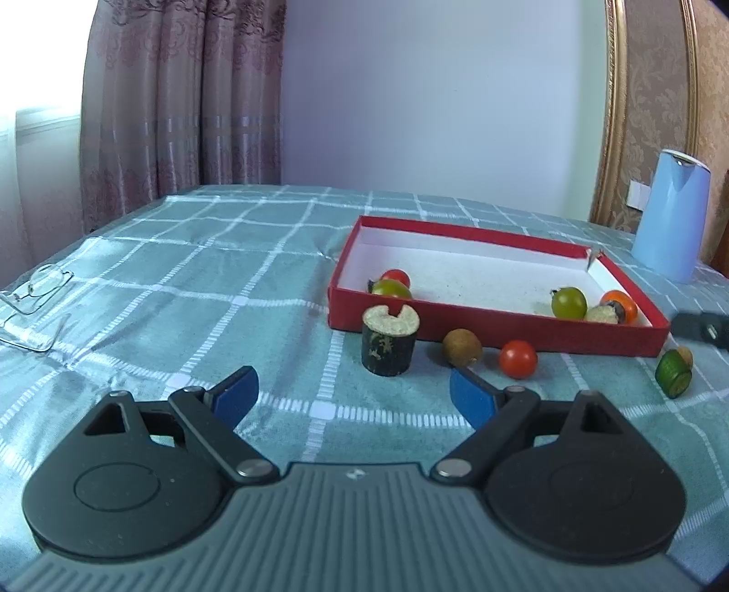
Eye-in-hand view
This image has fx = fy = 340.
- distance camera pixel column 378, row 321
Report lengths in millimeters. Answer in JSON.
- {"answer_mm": 206}
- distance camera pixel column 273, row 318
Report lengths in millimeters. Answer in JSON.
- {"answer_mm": 254}
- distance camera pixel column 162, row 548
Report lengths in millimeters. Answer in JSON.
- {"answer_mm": 35}
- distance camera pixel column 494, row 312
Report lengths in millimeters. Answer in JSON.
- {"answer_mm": 217}
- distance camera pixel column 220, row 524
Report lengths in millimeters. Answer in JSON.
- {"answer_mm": 44}
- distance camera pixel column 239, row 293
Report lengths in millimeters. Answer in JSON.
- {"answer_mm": 284}
